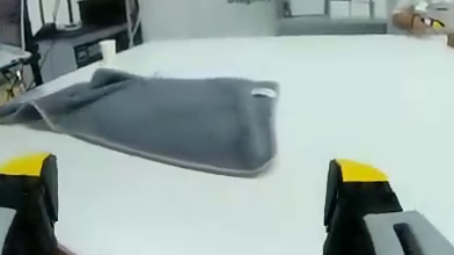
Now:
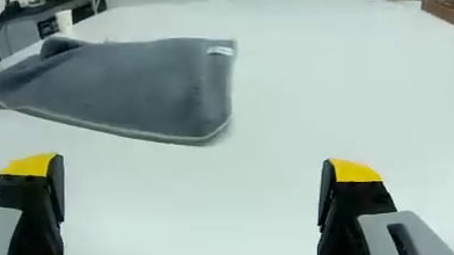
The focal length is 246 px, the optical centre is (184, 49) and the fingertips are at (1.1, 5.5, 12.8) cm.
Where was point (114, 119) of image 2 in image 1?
[164, 150]
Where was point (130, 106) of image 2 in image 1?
[180, 138]
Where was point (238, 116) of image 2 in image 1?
[283, 153]
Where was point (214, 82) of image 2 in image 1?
[260, 122]
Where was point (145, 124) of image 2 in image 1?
[194, 156]
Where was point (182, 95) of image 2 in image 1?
[230, 131]
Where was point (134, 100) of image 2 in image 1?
[184, 133]
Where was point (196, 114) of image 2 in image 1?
[243, 149]
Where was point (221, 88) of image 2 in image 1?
[266, 127]
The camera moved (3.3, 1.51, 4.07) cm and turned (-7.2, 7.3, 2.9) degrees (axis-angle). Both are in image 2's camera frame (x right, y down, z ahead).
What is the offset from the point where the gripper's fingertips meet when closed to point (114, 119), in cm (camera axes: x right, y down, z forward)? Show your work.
Same point in image 1: (164, 150)
Lens distortion: too large to triangulate
Estimated depth: about 30.7 cm
Right of the camera: about -9.4 cm
Down from the camera: about 9.4 cm
From the fingertips = (right, down, depth) - fingertips = (-9.4, 9.4, 30.7) - (1.1, 5.5, 12.8) = (-10.5, 3.9, 17.9) cm
Between the fingers? no
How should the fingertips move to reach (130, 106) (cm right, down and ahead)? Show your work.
Same point in image 1: (180, 138)
Lens distortion: too large to triangulate
Estimated depth: about 33.7 cm
Right of the camera: about -7.8 cm
Down from the camera: about 8.1 cm
From the fingertips = (right, down, depth) - fingertips = (-7.8, 8.1, 33.7) - (1.1, 5.5, 12.8) = (-8.9, 2.6, 20.9) cm
Between the fingers? no
